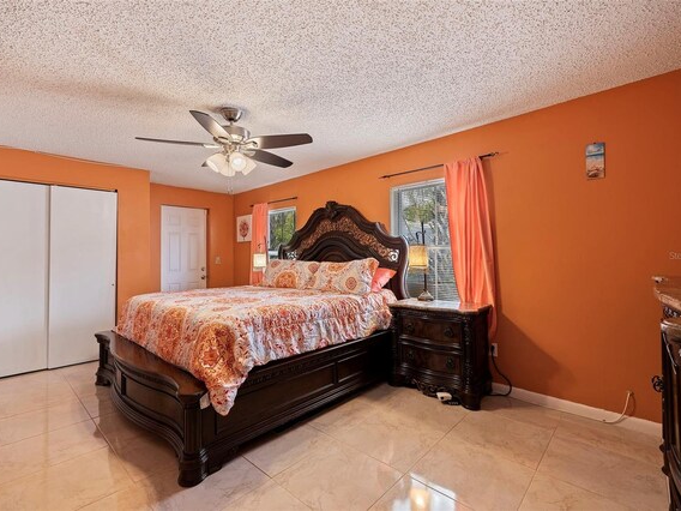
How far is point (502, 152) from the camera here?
3005mm

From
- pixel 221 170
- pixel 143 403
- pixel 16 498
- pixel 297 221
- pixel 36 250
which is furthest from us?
pixel 297 221

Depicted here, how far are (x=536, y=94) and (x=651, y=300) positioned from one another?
1.71 metres

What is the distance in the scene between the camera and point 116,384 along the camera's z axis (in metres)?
2.52

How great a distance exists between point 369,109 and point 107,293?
388cm

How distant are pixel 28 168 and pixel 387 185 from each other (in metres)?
4.06

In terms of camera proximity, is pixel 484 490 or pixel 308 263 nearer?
pixel 484 490

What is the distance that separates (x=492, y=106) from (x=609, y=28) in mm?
933

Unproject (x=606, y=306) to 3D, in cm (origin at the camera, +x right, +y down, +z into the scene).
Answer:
(199, 38, 252)

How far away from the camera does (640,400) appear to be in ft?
7.81

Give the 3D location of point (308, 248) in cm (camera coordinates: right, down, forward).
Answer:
(-44, -9, 435)

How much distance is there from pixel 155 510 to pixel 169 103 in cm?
269

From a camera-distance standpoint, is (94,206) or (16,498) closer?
(16,498)

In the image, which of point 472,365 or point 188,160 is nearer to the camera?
point 472,365

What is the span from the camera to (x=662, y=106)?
2.32 m

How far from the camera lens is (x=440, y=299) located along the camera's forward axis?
3520mm

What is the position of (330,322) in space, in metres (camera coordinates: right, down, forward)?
(-0.09, 0.56, 2.73)

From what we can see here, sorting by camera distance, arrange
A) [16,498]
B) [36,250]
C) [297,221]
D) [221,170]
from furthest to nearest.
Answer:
[297,221] → [36,250] → [221,170] → [16,498]

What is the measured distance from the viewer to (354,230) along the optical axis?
13.0ft

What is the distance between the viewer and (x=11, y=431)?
226 centimetres

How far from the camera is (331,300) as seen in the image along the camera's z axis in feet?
9.38

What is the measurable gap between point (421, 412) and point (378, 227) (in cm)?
195

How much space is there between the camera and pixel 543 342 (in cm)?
279
